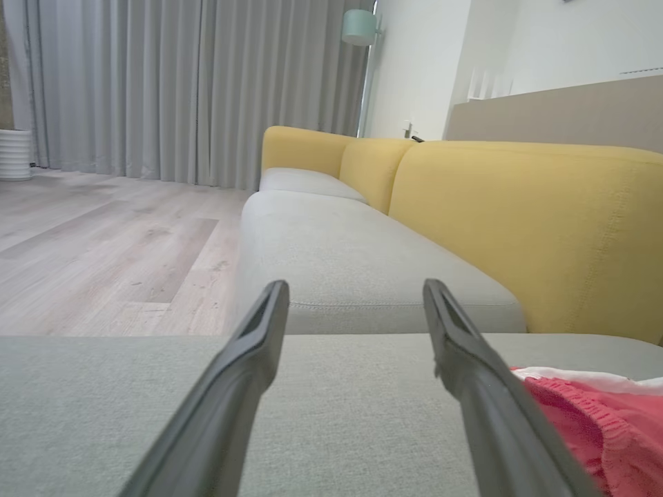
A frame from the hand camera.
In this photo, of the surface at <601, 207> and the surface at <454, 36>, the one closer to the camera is the surface at <601, 207>.
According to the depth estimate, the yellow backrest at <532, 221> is 0.75 m from the camera.
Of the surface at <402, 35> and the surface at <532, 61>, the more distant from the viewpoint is the surface at <402, 35>.
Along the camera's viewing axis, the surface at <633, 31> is 1.09 m out.
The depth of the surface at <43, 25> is 2.91 m.
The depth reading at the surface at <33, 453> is 0.20 m.
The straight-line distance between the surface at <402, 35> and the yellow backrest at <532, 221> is 2.39 m.
